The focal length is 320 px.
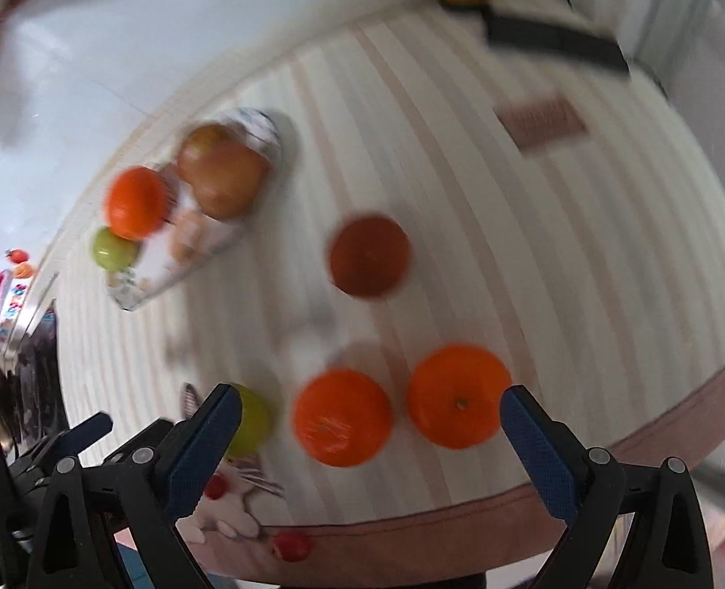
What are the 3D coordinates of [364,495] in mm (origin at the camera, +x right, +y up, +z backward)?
(1, -151, -206)

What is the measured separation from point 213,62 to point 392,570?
553mm

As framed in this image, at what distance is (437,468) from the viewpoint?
19.5 cm

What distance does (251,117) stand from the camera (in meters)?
0.263

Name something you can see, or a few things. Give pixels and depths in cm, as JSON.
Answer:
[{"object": "dark red fruit", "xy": [369, 255], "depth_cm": 17.8}]

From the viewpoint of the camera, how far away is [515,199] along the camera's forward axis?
0.204m

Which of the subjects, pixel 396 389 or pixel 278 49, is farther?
pixel 278 49

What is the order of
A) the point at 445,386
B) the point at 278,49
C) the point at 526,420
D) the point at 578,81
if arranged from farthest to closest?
1. the point at 278,49
2. the point at 578,81
3. the point at 445,386
4. the point at 526,420

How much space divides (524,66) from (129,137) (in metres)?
0.486

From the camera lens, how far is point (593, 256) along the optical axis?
0.596ft

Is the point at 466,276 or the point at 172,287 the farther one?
the point at 172,287

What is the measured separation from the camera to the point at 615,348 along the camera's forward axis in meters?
0.168

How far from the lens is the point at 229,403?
0.315 feet

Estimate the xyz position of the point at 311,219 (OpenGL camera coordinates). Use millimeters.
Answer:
(-41, 61, -251)

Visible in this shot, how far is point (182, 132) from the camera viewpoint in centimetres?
33.8

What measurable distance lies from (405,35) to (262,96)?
171mm

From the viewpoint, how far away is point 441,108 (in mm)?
231

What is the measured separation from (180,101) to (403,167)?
0.307 m
